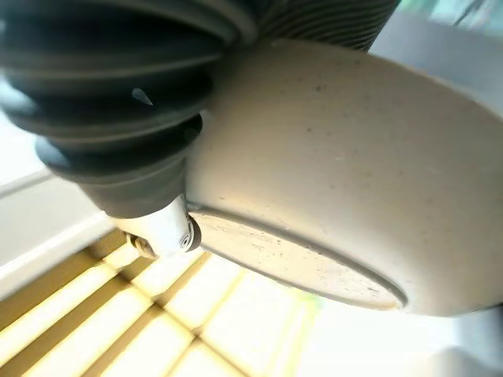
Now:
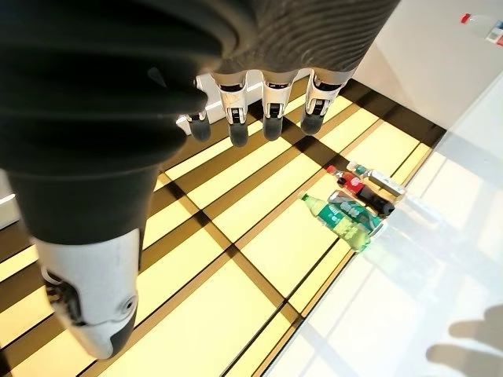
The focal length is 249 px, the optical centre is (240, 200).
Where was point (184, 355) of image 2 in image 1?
out of view
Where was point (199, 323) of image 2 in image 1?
out of view
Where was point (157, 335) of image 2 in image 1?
out of view
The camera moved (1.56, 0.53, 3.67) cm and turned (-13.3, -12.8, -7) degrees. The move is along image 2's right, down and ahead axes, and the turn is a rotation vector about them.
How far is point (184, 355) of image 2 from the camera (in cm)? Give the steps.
Same point in image 1: out of view, so can't triangulate
Depth ≈ 61.6 cm
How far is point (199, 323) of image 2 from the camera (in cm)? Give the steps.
Same point in image 1: out of view, so can't triangulate
Depth ≈ 65.7 cm
